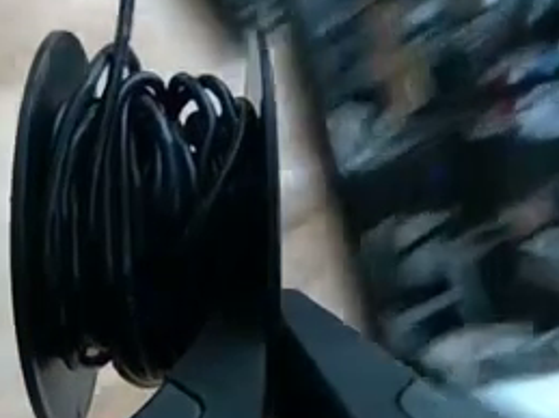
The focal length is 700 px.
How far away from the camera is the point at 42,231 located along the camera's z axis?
10.4 centimetres

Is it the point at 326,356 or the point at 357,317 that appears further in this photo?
the point at 357,317

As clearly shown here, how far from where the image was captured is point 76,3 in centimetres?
27.7

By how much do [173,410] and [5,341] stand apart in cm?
14.4

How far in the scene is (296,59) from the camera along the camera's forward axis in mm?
641

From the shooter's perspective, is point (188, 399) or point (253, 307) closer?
point (188, 399)

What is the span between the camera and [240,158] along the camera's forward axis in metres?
0.109

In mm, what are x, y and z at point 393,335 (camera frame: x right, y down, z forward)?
(103, 117, 668)

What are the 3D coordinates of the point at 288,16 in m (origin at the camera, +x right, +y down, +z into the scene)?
(0.006, -0.174, 0.636)

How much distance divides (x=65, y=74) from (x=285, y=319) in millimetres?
58

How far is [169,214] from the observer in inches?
4.22

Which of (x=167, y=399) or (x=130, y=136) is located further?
(x=130, y=136)

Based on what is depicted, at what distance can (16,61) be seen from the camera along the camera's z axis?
8.96 inches

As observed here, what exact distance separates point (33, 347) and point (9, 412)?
98mm

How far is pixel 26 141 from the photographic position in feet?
0.341

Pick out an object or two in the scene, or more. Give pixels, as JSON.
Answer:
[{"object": "thin dark cord", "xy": [143, 197]}]

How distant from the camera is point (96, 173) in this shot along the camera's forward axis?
105mm
